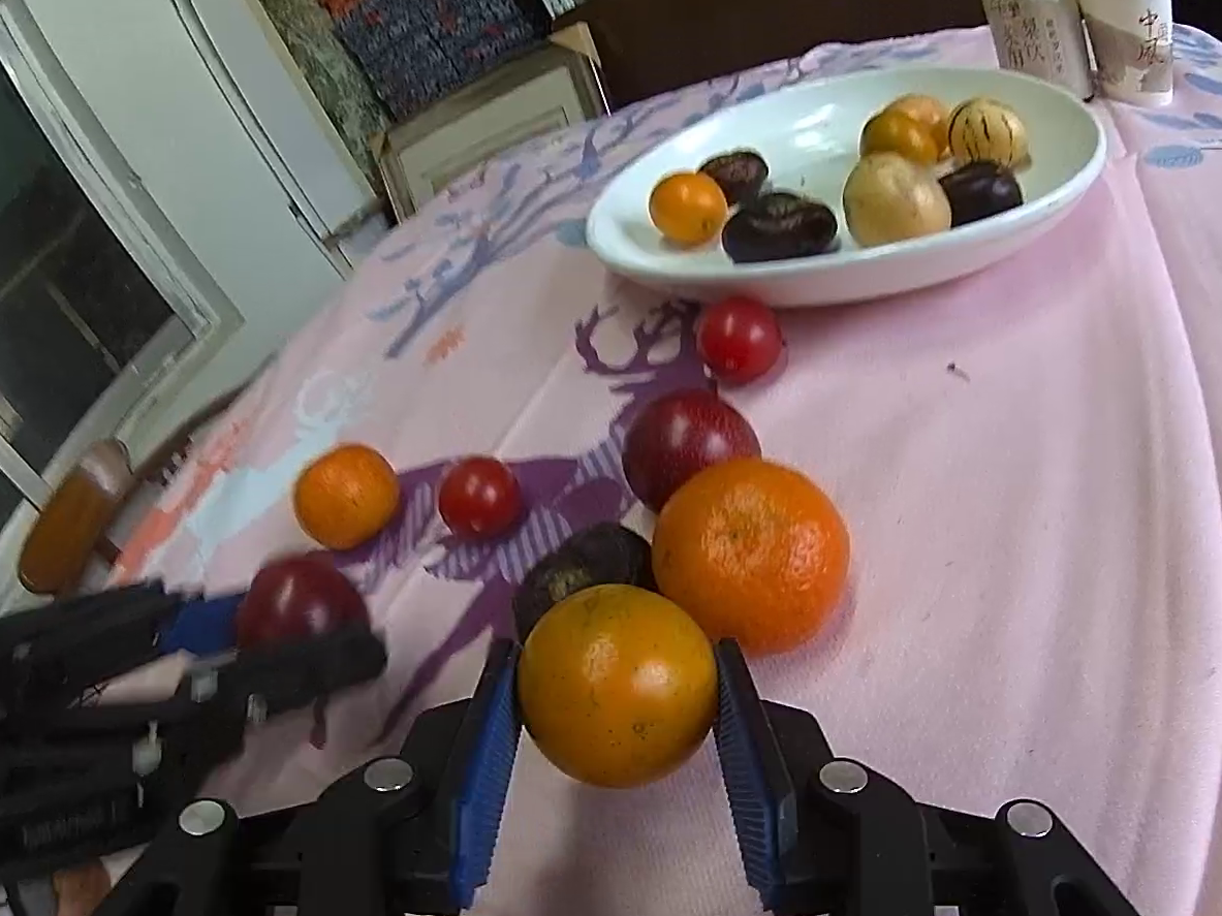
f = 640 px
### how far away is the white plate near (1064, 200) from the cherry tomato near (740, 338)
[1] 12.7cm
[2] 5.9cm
[1]

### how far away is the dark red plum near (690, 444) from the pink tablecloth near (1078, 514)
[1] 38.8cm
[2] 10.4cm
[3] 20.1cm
[2]

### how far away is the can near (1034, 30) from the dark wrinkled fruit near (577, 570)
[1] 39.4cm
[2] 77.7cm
[1]

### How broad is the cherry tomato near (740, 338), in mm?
29mm

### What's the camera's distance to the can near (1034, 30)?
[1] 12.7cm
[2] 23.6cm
[2]

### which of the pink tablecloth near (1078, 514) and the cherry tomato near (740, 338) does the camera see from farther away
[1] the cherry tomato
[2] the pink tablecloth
[1]

